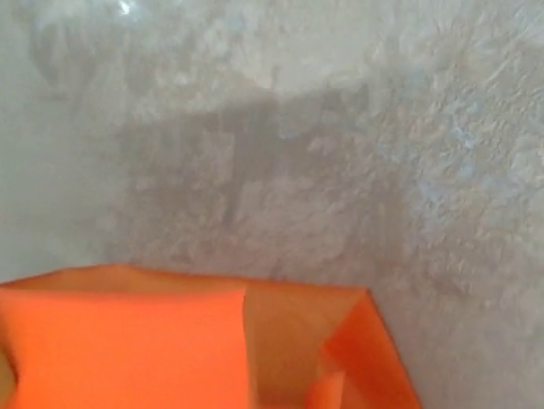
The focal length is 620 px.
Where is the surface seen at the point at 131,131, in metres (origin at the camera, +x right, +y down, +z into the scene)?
(-0.053, -0.027, 0.232)

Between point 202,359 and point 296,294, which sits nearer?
point 202,359

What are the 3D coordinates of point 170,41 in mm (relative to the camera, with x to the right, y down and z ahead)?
(-34, -54, 212)

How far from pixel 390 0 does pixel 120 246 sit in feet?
0.467

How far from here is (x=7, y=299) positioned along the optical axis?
181 millimetres

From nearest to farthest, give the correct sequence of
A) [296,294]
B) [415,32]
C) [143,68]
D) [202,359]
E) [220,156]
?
[202,359] → [415,32] → [296,294] → [220,156] → [143,68]

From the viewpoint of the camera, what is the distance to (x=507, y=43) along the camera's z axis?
13.7 centimetres

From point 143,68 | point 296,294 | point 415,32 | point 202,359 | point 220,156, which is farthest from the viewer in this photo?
point 143,68

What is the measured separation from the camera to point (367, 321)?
0.163m

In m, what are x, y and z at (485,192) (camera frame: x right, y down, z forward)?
(0.047, -0.002, 0.142)

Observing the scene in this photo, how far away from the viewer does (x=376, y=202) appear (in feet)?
0.530

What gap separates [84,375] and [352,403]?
71 mm

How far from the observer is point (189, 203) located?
0.697 feet

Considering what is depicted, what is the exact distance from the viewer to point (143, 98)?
0.737 ft

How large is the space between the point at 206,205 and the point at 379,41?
0.080 meters

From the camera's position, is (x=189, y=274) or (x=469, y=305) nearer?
(x=469, y=305)

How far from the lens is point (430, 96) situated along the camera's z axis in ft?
0.490

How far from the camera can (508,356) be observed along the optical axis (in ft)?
0.462

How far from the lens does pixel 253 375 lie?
0.399 ft

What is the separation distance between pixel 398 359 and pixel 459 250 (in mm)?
34

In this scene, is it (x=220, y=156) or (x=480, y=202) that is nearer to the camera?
(x=480, y=202)

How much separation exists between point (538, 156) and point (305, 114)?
0.208 feet

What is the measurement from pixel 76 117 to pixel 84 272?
0.067m
